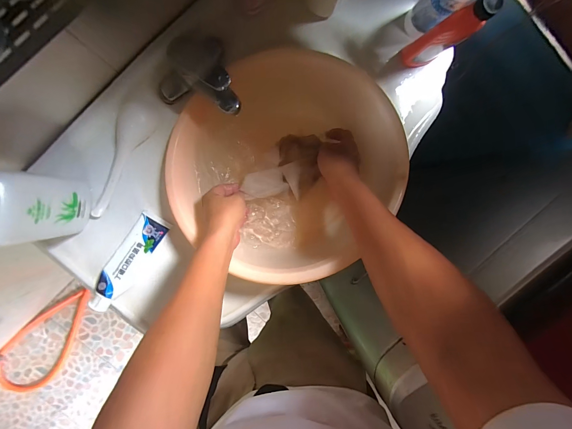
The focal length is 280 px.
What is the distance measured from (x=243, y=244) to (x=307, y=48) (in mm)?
363

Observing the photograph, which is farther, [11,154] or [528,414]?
[11,154]

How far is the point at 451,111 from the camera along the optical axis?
60.2 centimetres

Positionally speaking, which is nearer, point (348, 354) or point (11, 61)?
point (11, 61)

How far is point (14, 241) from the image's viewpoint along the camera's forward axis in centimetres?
33.2

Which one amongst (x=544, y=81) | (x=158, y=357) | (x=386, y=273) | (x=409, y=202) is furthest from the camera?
(x=409, y=202)

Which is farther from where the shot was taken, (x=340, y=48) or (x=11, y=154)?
(x=340, y=48)

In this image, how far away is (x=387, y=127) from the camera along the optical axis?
42.5cm

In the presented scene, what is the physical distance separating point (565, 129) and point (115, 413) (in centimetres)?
74.3

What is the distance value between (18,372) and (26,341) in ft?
0.53

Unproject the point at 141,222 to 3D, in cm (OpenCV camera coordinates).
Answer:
(-24.6, 1.4, 46.9)

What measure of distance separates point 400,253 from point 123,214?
43.6 centimetres

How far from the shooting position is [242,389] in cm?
49.2

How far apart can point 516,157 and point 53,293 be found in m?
1.61

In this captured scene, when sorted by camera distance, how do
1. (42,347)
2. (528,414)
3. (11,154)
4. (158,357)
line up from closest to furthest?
(528,414) < (158,357) < (11,154) < (42,347)

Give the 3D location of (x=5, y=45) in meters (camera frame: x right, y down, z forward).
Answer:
(-0.185, -0.111, 0.182)

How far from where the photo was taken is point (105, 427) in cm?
21.5

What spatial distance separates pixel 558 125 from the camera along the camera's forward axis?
48.7 cm

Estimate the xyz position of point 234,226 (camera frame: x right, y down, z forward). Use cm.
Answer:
(-7.3, 1.7, 39.1)

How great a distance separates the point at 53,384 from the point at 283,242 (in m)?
1.47

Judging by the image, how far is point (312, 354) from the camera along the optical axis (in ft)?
1.71

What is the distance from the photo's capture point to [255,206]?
20.06 inches

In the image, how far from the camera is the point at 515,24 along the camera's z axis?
1.454ft
